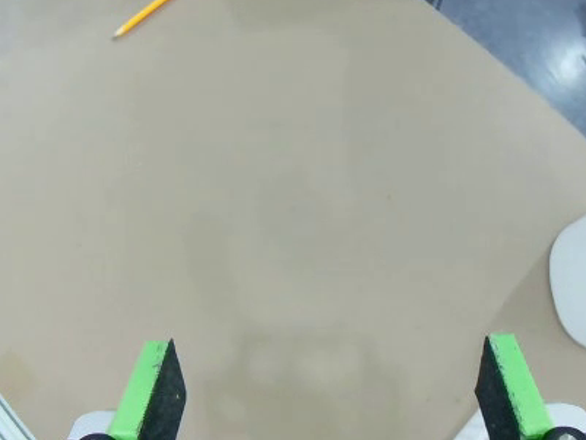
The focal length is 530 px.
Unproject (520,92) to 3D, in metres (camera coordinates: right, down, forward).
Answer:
(0.241, -0.135, 0.517)

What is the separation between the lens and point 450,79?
1.699 feet

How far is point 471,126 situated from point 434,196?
0.287 ft

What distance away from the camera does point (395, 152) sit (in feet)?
1.622

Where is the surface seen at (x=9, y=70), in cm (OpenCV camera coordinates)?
(-31.6, -16.0, 51.3)

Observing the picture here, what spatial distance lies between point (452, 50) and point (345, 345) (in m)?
0.325

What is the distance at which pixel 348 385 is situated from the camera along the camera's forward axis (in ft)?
1.434

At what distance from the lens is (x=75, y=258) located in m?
0.462

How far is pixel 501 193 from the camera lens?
48.6 cm

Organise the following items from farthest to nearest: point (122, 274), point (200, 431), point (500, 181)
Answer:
point (500, 181) → point (122, 274) → point (200, 431)

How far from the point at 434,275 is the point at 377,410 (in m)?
0.130

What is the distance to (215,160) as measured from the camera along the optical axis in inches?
19.24

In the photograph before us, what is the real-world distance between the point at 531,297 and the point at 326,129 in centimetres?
25.2

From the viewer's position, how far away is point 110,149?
1.608 feet

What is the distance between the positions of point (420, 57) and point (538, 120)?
0.142m

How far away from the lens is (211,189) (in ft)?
1.579

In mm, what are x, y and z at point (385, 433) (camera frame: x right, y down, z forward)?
(76, 184, 426)

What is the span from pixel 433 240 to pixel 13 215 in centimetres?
40.2

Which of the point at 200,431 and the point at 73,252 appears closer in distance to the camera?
the point at 200,431

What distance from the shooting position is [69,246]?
46.5cm

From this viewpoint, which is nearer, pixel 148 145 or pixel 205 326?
pixel 205 326

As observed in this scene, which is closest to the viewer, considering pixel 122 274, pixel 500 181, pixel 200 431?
pixel 200 431
